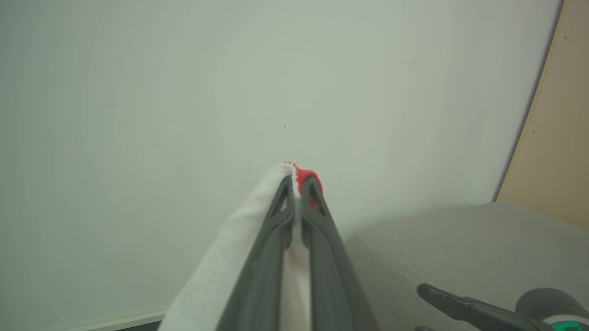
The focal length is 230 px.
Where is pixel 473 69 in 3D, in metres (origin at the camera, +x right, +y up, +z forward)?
(0.685, 0.412, 0.830)

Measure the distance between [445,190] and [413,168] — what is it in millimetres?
287

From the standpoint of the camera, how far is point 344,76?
621mm

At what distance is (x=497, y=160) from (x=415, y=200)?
2.102 ft

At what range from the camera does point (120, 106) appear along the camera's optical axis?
0.425 meters

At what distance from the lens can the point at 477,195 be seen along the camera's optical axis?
1.180m

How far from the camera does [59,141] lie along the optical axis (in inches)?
15.67

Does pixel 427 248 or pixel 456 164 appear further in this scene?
pixel 456 164

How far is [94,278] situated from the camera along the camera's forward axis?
0.502 meters

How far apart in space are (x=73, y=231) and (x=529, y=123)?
175.6 cm

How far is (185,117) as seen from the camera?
0.483 meters

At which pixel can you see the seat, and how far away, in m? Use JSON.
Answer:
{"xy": [460, 248], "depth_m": 0.576}

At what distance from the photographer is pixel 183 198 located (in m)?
0.535

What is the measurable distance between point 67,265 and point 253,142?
50.3cm

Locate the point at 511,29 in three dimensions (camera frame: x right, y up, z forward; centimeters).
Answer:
(89.6, 61.1, 86.7)

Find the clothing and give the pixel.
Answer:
[221, 275]

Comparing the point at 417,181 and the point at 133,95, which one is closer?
the point at 133,95

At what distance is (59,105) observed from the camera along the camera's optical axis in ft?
1.253

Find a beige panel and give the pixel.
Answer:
(552,138)
